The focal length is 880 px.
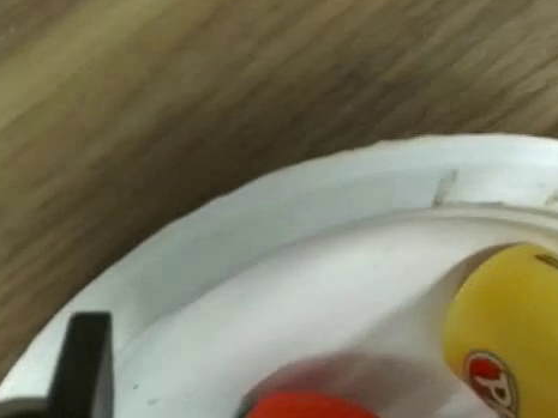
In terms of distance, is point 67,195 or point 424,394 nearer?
point 67,195

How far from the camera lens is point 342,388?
0.750 ft

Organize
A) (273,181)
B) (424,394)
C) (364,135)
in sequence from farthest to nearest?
1. (424,394)
2. (364,135)
3. (273,181)

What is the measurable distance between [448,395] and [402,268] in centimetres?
4.6

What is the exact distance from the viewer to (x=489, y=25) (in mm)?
192

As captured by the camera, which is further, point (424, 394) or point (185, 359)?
point (424, 394)

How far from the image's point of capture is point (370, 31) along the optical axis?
7.31 inches

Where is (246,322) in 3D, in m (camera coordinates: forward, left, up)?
(0.211, 0.008, -0.027)

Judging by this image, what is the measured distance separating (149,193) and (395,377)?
0.279 ft

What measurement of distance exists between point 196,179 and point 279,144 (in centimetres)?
2.0

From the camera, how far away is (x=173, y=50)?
177 millimetres

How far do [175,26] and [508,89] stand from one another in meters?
0.075

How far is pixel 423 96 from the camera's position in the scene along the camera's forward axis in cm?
19.6

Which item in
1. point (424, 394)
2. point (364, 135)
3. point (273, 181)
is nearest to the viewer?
point (273, 181)

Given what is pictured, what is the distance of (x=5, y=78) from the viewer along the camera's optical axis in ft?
0.561

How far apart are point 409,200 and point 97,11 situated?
7.3 cm

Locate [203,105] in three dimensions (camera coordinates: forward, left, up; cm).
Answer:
(18.4, 1.6, 2.2)

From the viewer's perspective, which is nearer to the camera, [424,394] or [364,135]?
[364,135]

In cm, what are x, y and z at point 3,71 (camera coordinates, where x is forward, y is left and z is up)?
(17.0, 5.5, 2.7)

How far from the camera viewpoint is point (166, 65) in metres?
0.178

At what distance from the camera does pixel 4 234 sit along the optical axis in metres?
0.187

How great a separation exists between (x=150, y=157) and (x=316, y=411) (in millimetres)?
72

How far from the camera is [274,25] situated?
7.09 inches
